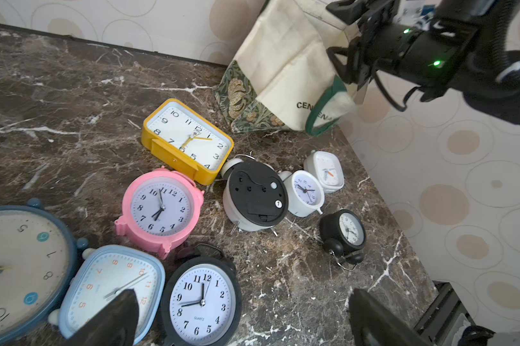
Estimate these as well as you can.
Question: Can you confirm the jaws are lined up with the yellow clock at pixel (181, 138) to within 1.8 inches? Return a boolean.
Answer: False

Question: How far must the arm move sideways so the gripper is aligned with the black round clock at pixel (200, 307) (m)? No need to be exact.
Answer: Left: 0.06 metres.

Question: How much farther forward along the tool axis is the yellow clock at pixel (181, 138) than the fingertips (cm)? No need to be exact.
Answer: Approx. 31 centimetres.

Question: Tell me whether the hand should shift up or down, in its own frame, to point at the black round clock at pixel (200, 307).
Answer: Down.

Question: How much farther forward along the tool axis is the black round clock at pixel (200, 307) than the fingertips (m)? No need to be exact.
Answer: Approx. 0.11 metres.

